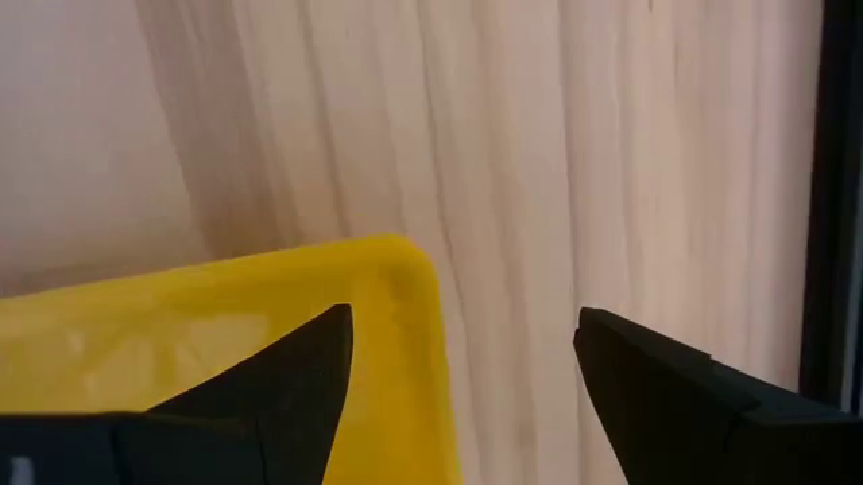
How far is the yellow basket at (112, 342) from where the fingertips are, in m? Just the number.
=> 0.120
